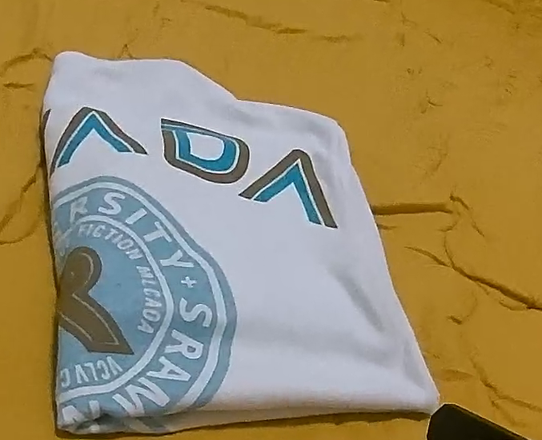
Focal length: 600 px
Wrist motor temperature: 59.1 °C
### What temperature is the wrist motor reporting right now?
The wrist motor is reporting 59.1 °C.

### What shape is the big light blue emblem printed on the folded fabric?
Round, like a circular seal

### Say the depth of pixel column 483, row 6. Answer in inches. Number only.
54.6

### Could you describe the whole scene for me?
A white garment-like cloth, folded into a compact shape, rests on a creased mustard-yellow cover. Large blue and brown letters and part of a round light blue emblem are printed on it. A dark object pokes into view at the bottom right corner.

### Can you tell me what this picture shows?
A folded white piece of cloth with blue and brown printing lies on a wrinkled mustard-yellow fabric surface.

